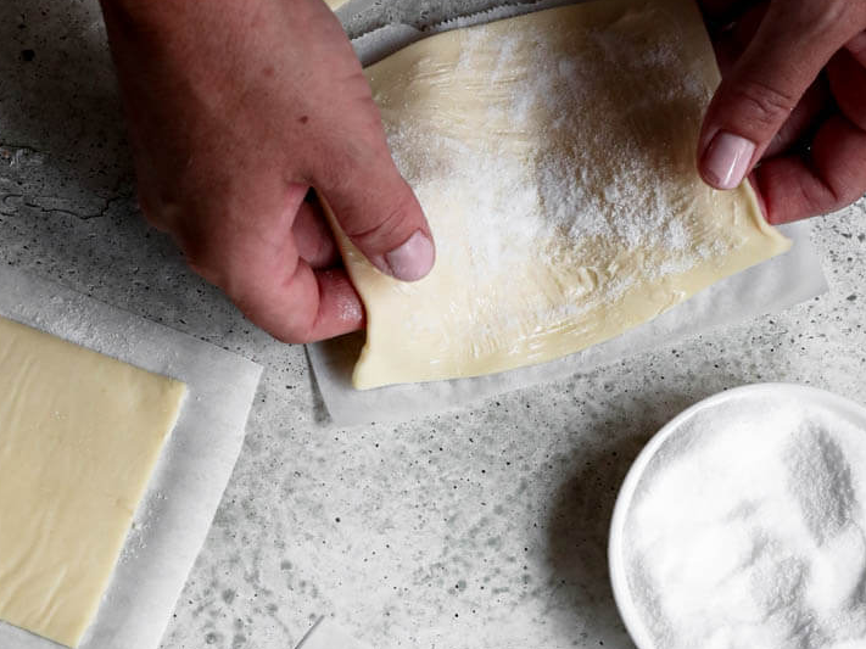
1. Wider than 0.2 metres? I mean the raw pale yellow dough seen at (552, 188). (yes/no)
No.
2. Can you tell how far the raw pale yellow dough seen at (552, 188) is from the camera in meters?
Roughly 0.521 metres.
